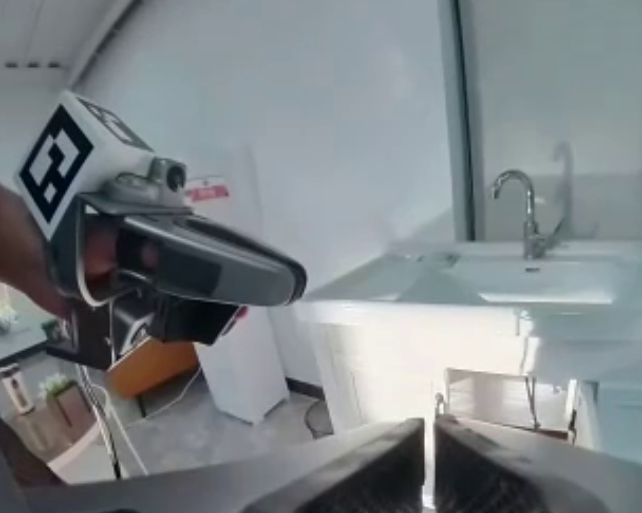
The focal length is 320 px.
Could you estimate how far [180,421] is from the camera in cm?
162.9

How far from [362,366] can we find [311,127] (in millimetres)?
901

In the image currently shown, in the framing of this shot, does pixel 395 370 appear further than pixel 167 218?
Yes

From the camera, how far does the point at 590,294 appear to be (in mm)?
606

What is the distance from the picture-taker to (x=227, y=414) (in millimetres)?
1623

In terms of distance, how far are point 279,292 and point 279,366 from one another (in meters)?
1.565

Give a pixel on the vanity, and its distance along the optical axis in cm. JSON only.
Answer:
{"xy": [552, 283], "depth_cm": 67.6}

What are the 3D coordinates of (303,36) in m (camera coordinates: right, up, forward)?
(-0.119, 0.849, 1.152)

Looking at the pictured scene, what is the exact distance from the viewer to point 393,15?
899 mm

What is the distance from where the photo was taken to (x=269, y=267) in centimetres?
19.3

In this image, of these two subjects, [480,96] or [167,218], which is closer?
[167,218]

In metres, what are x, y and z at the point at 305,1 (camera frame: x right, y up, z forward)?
(-0.131, 1.000, 1.114)

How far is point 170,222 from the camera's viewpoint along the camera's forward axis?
0.213 meters

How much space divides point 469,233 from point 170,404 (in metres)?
1.839

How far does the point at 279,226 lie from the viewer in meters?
1.433

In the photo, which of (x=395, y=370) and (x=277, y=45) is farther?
(x=277, y=45)

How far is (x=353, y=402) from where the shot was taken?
2.480 ft

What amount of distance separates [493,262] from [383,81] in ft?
2.281
